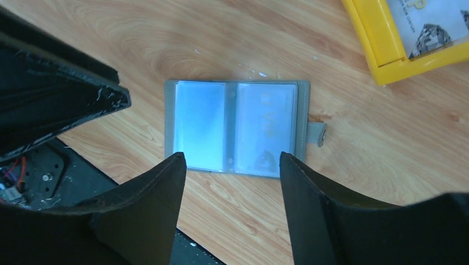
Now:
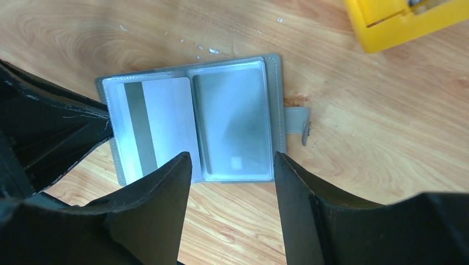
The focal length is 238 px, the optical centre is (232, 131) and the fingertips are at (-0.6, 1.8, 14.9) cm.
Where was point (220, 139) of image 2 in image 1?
[253, 140]
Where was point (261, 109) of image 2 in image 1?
[288, 120]
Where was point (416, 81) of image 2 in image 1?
[416, 112]
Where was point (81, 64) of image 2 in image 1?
[158, 74]
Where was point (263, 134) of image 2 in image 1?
[287, 140]
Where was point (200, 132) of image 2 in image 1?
[236, 131]
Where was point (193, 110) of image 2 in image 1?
[236, 114]
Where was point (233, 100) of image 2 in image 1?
[268, 110]
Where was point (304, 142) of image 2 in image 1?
[324, 151]
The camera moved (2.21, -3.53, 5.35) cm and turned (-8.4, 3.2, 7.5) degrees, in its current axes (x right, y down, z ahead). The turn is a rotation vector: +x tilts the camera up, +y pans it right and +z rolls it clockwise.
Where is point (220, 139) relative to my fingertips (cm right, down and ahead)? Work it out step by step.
In image 1: (253, 140)
Lens distortion: small
Corrected for the turn = (253, 140) rotated by (8.4, -3.2, -7.5) degrees = (238, 103)
Shift in y = 103 − 139 = -36 px
Pixels from centre = 103 − 131 = -28 px
Depth = (focal length × move down − pixels from centre × move ahead) ÷ shift = (238 × (-3.53) − (-28) × 5.35) ÷ (-36) = (-840.14 − (-149.8)) ÷ (-36) = -690.34 ÷ (-36) = 19.2 cm
Right of the camera = (x − centre x) × depth ÷ focal length = (220 − 232) × 19.2 ÷ 238 = -1.0 cm
Down from the camera = (y − centre y) × depth ÷ focal length = (139 − 131) × 19.2 ÷ 238 = 0.6 cm
From the fingertips = (right, down, depth) − fingertips = (-1.0, 0.6, 19.2) − (-0.6, 1.8, 14.9) = (-0.4, -1.2, 4.3) cm
Between the fingers? no
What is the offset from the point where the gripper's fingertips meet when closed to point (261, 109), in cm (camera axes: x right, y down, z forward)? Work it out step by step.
In image 1: (288, 120)
Lens distortion: small
Corrected for the turn = (288, 120) rotated by (8.4, -3.2, -7.5) degrees = (271, 78)
Shift in y = 78 − 109 = -31 px
Pixels from centre = 78 − 131 = -53 px
Depth = (focal length × move down − pixels from centre × move ahead) ÷ shift = (238 × (-3.53) − (-53) × 5.35) ÷ (-31) = (-840.14 − (-283.55)) ÷ (-31) = -556.59 ÷ (-31) = 18.0 cm
Right of the camera = (x − centre x) × depth ÷ focal length = (261 − 232) × 18.0 ÷ 238 = 2.2 cm
Down from the camera = (y − centre y) × depth ÷ focal length = (109 − 131) × 18.0 ÷ 238 = -1.7 cm
From the fingertips = (right, down, depth) − fingertips = (2.2, -1.7, 18.0) − (-0.6, 1.8, 14.9) = (2.8, -3.5, 3.1) cm
Between the fingers? no
